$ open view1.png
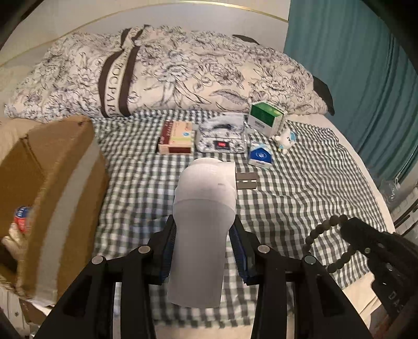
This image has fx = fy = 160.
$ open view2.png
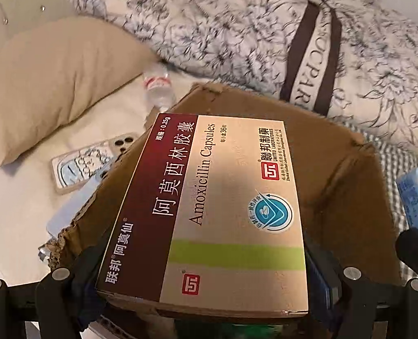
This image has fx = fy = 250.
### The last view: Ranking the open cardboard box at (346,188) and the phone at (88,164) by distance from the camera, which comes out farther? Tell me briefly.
the phone

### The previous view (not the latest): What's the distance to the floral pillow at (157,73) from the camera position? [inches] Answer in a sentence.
I'd estimate 17 inches.

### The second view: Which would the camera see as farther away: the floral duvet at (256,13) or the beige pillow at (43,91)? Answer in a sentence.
I think the floral duvet.

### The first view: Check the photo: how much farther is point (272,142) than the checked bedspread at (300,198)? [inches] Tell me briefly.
By about 5 inches.

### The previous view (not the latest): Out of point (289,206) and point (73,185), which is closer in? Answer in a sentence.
Point (73,185) sits closer.

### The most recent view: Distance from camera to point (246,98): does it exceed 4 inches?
Yes.

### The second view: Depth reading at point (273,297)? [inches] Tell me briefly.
Looks like 3 inches.

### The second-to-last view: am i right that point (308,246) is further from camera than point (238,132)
No.

